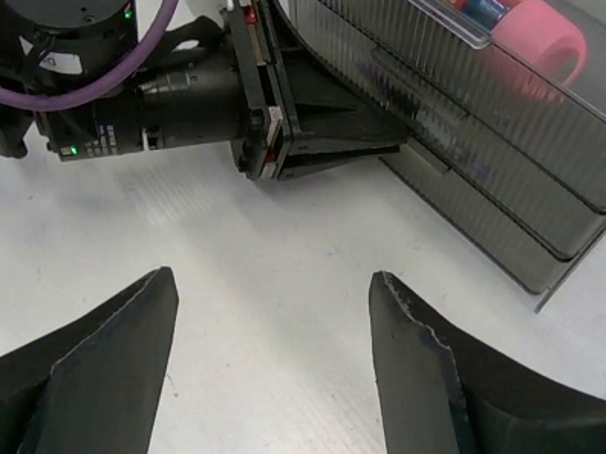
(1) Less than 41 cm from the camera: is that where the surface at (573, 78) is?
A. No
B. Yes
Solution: B
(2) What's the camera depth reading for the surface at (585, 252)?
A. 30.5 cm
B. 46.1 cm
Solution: A
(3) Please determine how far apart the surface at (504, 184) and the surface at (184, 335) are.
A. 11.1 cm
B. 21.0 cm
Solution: B
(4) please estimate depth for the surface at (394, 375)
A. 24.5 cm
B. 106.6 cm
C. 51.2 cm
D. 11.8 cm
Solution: D
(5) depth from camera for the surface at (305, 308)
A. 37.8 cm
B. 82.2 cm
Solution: A
